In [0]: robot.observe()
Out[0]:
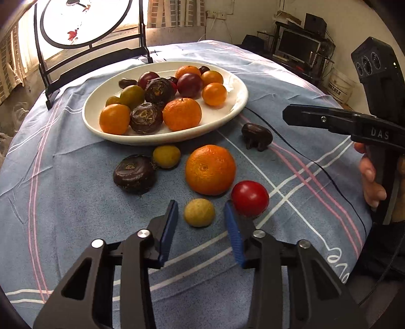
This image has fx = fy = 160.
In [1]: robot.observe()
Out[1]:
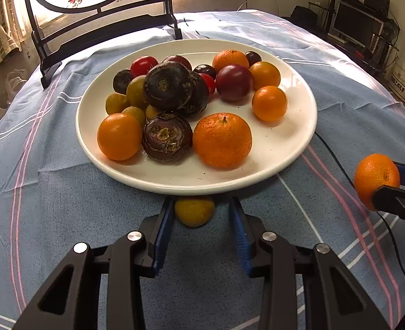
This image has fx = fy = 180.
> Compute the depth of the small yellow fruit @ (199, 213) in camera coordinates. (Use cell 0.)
11.1 cm
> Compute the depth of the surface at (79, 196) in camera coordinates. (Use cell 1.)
13.3 cm
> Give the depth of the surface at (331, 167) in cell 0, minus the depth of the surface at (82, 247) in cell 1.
9.3 cm
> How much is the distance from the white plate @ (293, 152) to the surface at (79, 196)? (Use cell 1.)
17.5 cm
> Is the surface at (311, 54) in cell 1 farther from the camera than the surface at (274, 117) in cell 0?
Yes
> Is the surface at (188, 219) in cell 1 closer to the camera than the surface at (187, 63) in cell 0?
Yes
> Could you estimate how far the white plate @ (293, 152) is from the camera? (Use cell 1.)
11.7 cm
